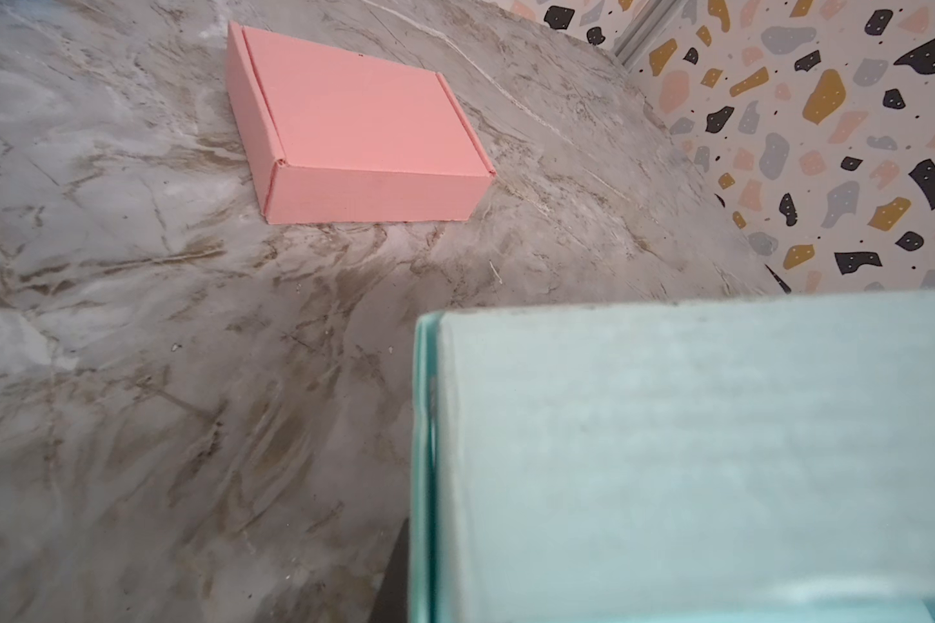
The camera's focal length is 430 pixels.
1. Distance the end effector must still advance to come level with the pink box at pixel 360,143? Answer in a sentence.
Ignoring sideways offset, the pink box at pixel 360,143 is ahead of the fingertips along the gripper's axis by 20.1 centimetres.
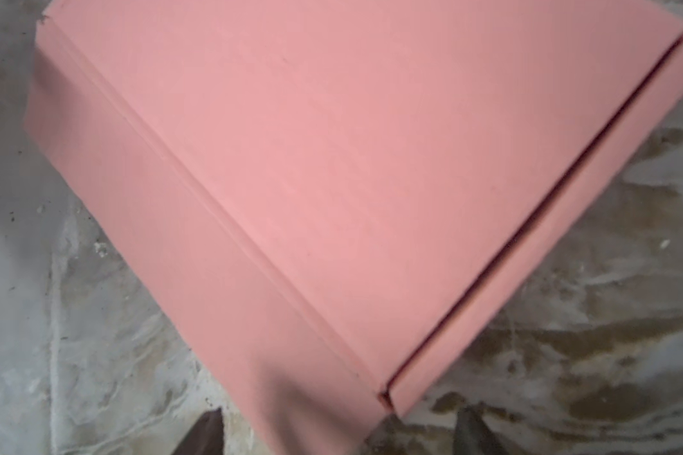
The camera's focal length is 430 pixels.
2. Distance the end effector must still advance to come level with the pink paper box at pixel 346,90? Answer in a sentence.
Ignoring sideways offset, the pink paper box at pixel 346,90 is ahead of the fingertips along the gripper's axis by 4.6 centimetres.
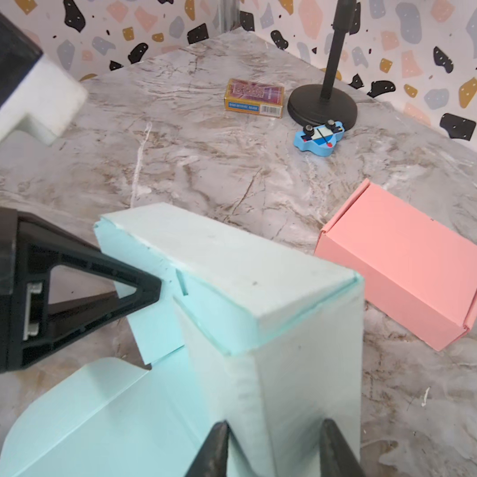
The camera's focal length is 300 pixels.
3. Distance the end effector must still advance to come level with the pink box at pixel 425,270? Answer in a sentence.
Ignoring sideways offset, the pink box at pixel 425,270 is ahead of the fingertips along the gripper's axis by 18.8 centimetres.
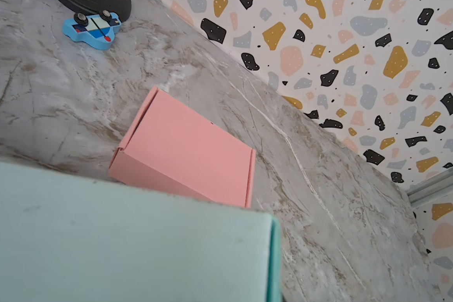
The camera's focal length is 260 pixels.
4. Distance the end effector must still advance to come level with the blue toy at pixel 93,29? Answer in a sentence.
Ignoring sideways offset, the blue toy at pixel 93,29 is ahead of the fingertips along the gripper's axis by 30.7 centimetres.
